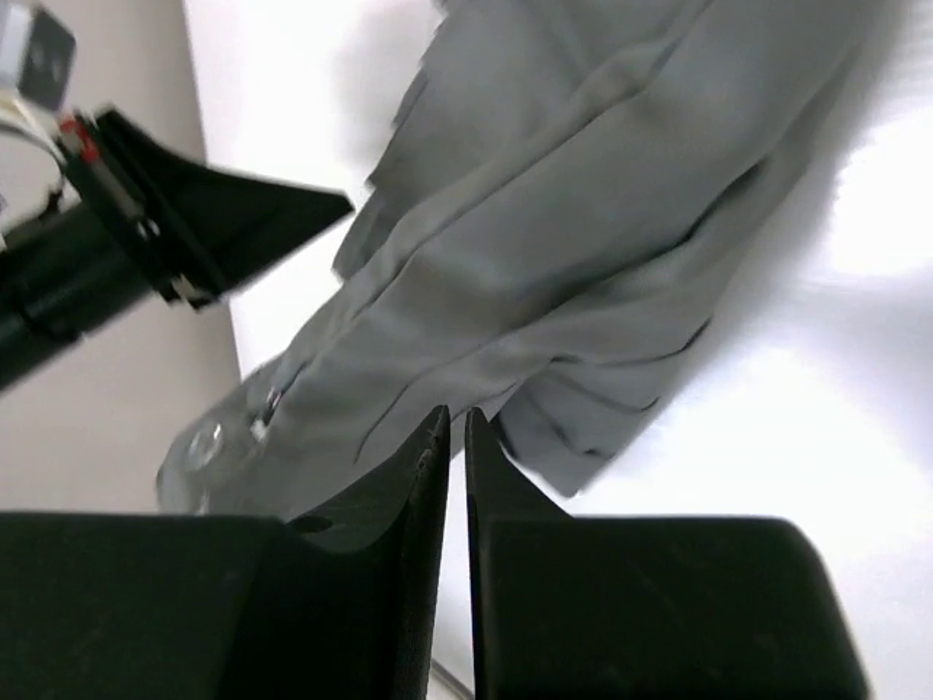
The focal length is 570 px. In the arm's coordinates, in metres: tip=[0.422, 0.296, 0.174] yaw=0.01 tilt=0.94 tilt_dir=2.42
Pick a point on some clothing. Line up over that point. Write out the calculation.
Clothing: pixel (583, 219)
Spot straight below the gripper: (691, 328)
Offset right in the picture ≈ -0.023 m
Offset up in the picture ≈ 0.045 m
Picture right, in the arm's axes = (cos(yaw), sin(yaw)) = (cos(0.01), sin(0.01)) = (1.000, 0.010)
Picture up, in the arm's axes = (-sin(yaw), cos(yaw)) = (-0.010, 1.000)
Move = offset right × picture right + offset up × picture up = -0.023 × (1.000, 0.010) + 0.045 × (-0.010, 1.000) = (-0.023, 0.045) m
Goal = tip + move = (0.422, 0.296) + (-0.023, 0.045) = (0.399, 0.341) m
Distance to move = √((-0.023)² + 0.045²) = 0.051 m
Lined up before moving (within 0.02 m)? 0.051 ≥ 0.02, so no
